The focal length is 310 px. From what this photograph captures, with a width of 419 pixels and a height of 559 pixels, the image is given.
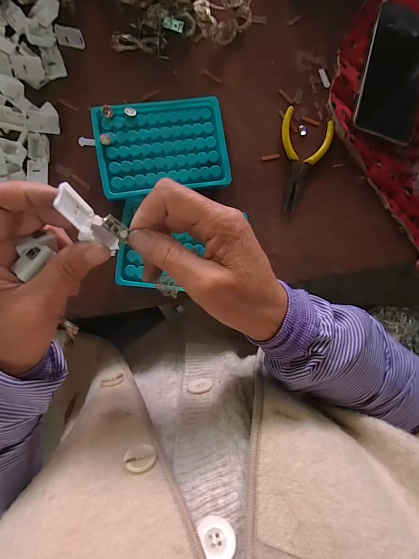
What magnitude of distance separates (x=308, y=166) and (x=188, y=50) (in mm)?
194

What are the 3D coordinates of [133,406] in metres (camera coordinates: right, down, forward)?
(-0.067, 0.112, 0.272)

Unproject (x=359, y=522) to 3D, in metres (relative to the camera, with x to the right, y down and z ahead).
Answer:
(0.083, 0.135, 0.172)

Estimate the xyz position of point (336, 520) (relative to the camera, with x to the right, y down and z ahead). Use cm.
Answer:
(7.2, 13.6, 17.5)

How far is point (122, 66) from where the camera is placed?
0.35m

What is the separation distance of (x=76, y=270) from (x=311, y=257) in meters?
0.27

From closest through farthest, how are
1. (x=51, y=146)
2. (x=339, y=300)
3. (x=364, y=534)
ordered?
1. (x=364, y=534)
2. (x=51, y=146)
3. (x=339, y=300)

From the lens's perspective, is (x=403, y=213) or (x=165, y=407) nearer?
(x=165, y=407)

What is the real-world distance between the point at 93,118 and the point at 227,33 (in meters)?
0.19

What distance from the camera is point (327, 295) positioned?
0.98m

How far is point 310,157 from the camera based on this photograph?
0.36 meters

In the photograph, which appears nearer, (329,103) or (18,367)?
(18,367)

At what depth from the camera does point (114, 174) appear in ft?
1.05

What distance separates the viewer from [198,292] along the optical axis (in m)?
0.20

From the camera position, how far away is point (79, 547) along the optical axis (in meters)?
0.18

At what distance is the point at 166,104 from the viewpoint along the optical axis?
0.33m

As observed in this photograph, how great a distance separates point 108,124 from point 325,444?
34.8 centimetres

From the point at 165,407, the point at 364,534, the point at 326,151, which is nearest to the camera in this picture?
the point at 364,534

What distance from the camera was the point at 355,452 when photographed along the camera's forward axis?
0.22 metres

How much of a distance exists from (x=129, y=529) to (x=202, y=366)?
172mm

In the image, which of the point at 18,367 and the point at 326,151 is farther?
the point at 326,151

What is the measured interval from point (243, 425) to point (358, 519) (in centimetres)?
9.1

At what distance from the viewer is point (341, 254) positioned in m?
0.37
